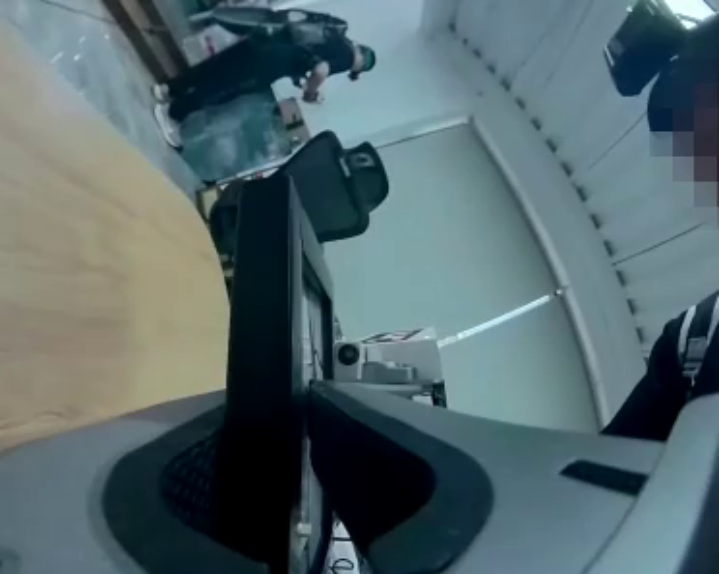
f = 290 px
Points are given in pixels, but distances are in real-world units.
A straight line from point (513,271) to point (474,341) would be 0.66 m long.
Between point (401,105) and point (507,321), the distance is 2.05 m.
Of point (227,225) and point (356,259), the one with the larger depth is point (356,259).
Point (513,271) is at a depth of 2.43 m.
